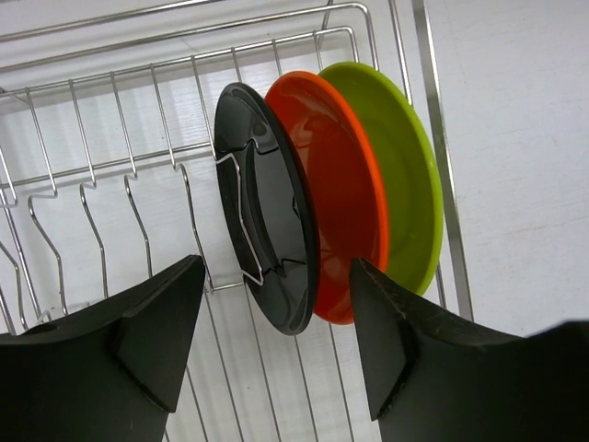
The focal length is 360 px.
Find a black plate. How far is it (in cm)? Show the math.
Pixel: (267, 230)
Endpoints: (237, 83), (297, 333)
Apparent span = √((297 - 237)² + (333 - 83)²) = 257 px
Real span ≈ 13.5 cm
Distance = focal length · real span / apparent span = 360 · 13.5 / 257 = 18.9 cm
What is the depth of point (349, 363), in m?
0.320
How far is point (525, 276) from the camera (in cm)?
32.0
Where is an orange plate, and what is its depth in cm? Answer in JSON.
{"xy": [340, 193], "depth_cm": 18.6}
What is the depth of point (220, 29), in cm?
27.8
